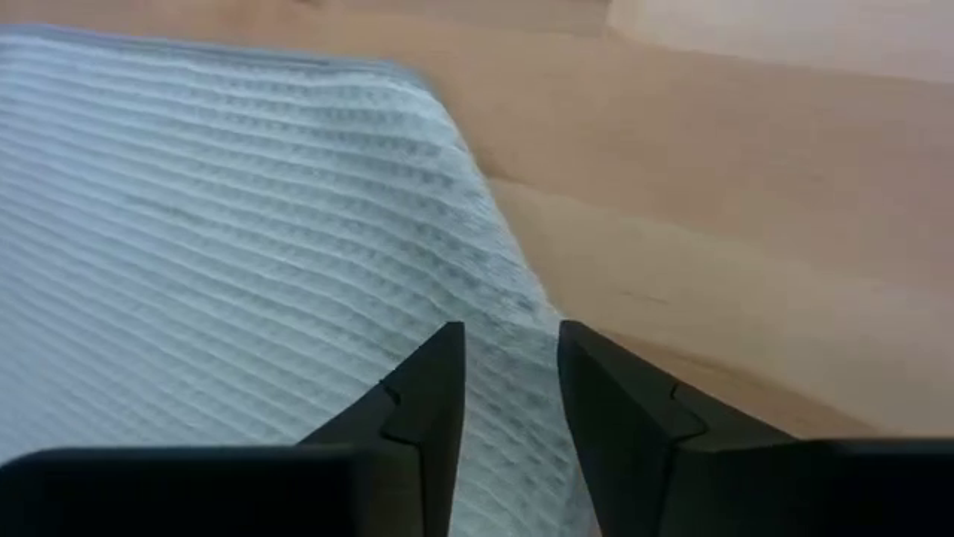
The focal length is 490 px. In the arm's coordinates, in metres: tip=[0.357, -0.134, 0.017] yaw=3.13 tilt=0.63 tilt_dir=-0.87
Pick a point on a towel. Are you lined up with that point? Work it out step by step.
Towel: pixel (254, 225)
Where the gripper would land if lowered straight down: (548, 344)
Error right in the image ≈ -0.107 m
Error up in the image ≈ 0.040 m
Image right, in the arm's axes = (cos(yaw), sin(yaw)) = (cos(3.13), sin(3.13)) = (-1.000, 0.012)
Image up, in the arm's axes = (-sin(yaw), cos(yaw)) = (-0.012, -1.000)
Move = error right × image right + error up × image up = -0.107 × (-1.000, 0.012) + 0.040 × (-0.012, -1.000) = (0.107, -0.041) m
New position = tip + move = (0.357, -0.134) + (0.107, -0.041) = (0.464, -0.175) m
Distance to move = √(0.107² + (-0.041)²) = 0.115 m
Lined up (within 0.02 m)? 0.115 ≥ 0.02, so no
